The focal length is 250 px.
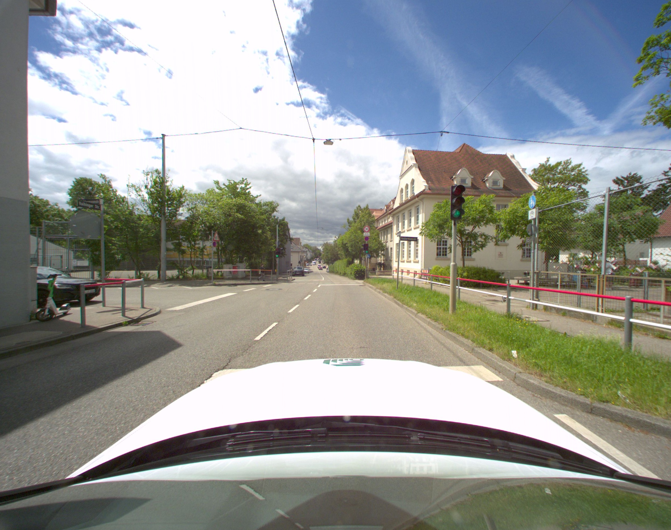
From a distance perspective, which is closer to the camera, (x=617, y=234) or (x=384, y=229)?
(x=617, y=234)

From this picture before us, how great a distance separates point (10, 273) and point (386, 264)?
52.4 m

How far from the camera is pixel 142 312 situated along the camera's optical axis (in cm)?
798

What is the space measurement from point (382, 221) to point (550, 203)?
44804 mm

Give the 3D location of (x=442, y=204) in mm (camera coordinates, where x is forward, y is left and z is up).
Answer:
(16502, -6709, 3834)

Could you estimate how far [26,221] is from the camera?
20.0ft

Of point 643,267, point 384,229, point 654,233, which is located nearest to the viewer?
point 643,267

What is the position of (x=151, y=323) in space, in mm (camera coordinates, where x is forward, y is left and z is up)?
(6957, 5228, -1636)

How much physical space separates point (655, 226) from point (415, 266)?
59.6 ft

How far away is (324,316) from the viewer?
287 inches

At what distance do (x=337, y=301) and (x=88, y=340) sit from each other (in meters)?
7.24

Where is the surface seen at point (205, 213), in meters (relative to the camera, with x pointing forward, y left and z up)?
(23.00, 12.38, 4.57)

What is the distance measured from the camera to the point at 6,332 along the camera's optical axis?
17.7 feet

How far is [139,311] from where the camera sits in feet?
26.1

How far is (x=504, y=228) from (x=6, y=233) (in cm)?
2311

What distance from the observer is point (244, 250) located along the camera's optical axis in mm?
26669

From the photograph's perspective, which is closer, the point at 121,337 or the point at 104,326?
the point at 121,337

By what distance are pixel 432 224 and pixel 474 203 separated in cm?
265

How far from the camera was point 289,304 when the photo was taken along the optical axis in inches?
380

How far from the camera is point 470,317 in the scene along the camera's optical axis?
574 centimetres

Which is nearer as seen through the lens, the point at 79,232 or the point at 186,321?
the point at 186,321

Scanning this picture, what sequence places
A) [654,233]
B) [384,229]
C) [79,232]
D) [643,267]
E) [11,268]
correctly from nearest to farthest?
[643,267] → [11,268] → [79,232] → [654,233] → [384,229]

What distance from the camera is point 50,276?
6451 mm
